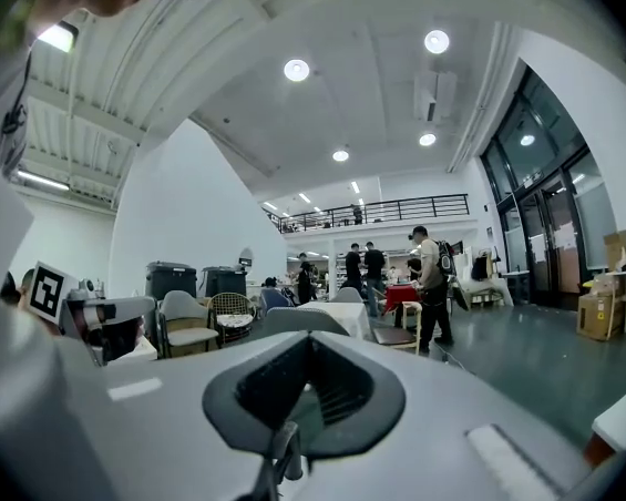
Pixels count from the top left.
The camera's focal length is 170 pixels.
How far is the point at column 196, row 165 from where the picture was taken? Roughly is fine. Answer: about 227 cm
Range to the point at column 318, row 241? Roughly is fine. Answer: about 635 cm
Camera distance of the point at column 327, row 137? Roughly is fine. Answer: about 511 cm
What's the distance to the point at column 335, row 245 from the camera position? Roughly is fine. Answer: about 627 cm
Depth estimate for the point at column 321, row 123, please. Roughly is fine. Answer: about 453 cm
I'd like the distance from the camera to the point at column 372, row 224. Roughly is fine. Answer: about 563 cm
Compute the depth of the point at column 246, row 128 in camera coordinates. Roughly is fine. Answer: about 449 cm
